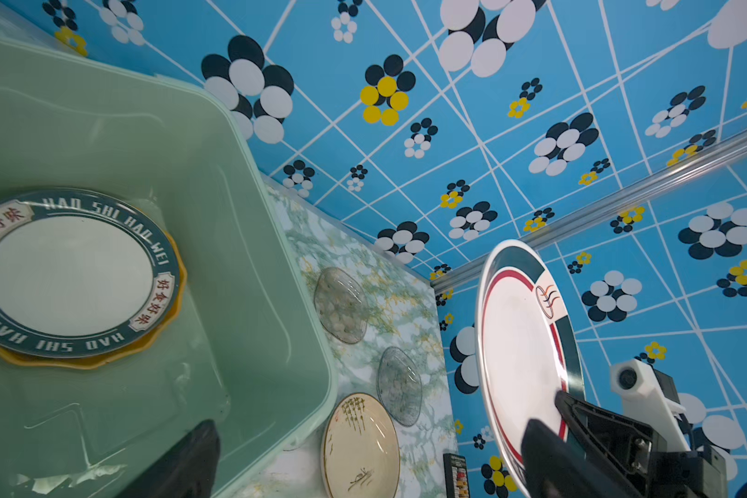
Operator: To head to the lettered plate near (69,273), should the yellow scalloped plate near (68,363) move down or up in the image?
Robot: up
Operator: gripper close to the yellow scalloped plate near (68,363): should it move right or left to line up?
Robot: left
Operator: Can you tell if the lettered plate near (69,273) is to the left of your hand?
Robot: yep
